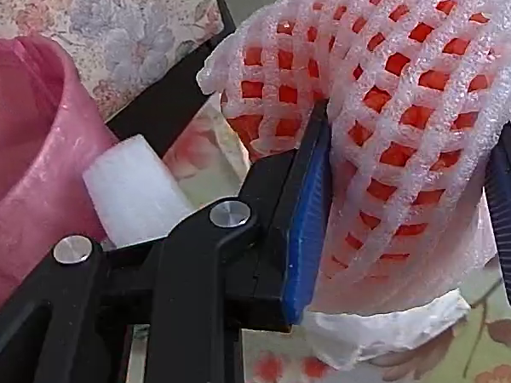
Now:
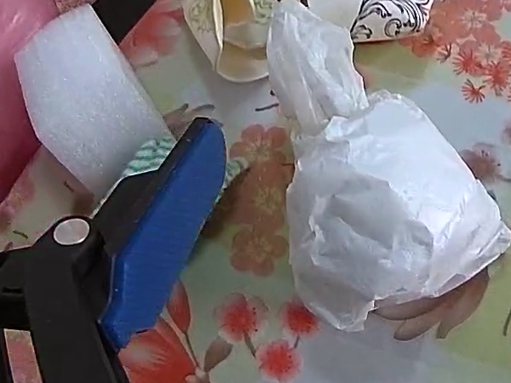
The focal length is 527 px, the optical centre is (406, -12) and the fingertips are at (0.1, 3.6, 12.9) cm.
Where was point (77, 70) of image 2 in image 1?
[137, 187]
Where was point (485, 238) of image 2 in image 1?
[444, 306]
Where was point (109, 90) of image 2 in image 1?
[163, 203]
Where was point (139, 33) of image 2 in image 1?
[178, 150]
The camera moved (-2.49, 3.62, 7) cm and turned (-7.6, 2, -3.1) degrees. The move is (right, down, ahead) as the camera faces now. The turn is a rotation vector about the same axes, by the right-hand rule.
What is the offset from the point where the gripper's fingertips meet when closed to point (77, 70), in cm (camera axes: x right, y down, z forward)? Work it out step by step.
Same point in image 1: (137, 187)
Lens distortion: too large to triangulate
Depth ≈ 19.7 cm
Right of the camera ≈ -14.4 cm
Down from the camera ≈ 3.6 cm
Offset = (right, down, depth) − fingertips = (-14.4, 3.6, 19.7) − (0.1, 3.6, 12.9) = (-14.5, 0.0, 6.8) cm
Would closing now pinch that exact spot? no
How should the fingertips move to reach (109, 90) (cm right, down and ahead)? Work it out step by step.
Same point in image 1: (163, 203)
Lens distortion: too large to triangulate
Depth ≈ 19.5 cm
Right of the camera ≈ -12.6 cm
Down from the camera ≈ 4.3 cm
Offset = (right, down, depth) − fingertips = (-12.6, 4.3, 19.5) − (0.1, 3.6, 12.9) = (-12.7, 0.7, 6.6) cm
Would closing now pinch that exact spot? no
